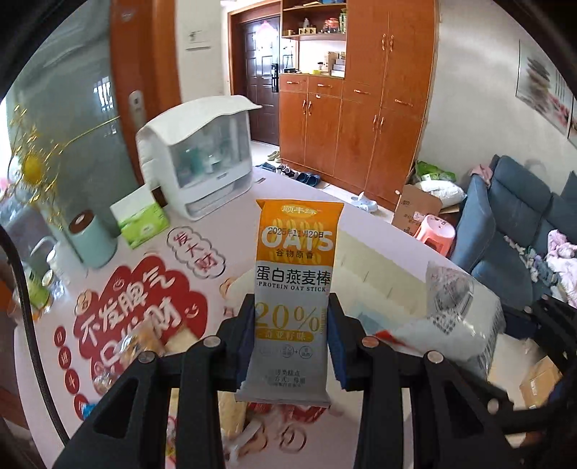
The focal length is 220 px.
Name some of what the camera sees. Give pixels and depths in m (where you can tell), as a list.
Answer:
- pink printed tablecloth [144,318]: 0.359 m
- green tissue box [140,220]: 0.479 m
- white lidded appliance [202,162]: 0.496 m
- bin [437,233]: 1.221 m
- mint canister [90,242]

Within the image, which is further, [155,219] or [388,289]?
[155,219]

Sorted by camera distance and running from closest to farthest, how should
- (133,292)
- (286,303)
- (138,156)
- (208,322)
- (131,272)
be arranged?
(286,303) → (208,322) → (133,292) → (131,272) → (138,156)

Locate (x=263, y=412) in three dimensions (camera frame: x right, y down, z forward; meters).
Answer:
(-0.033, 0.237, 0.248)

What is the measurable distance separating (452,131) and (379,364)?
2086 millimetres

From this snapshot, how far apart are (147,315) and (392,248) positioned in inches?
22.49

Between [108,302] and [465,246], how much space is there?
1.614 meters

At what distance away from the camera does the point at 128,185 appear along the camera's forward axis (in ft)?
1.725

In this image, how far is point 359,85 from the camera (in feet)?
4.378

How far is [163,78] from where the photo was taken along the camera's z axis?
40.8 cm

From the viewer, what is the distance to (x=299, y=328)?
0.098 meters

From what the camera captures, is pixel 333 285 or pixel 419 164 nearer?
pixel 333 285

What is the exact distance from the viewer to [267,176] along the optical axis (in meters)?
0.737

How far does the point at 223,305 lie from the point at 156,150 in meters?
0.394

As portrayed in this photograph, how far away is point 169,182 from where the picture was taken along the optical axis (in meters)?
0.474

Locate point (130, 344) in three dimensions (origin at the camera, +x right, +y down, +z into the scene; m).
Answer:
(-0.264, 0.168, 0.277)

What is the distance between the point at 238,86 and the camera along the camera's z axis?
249.8cm

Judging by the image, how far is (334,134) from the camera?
1763mm
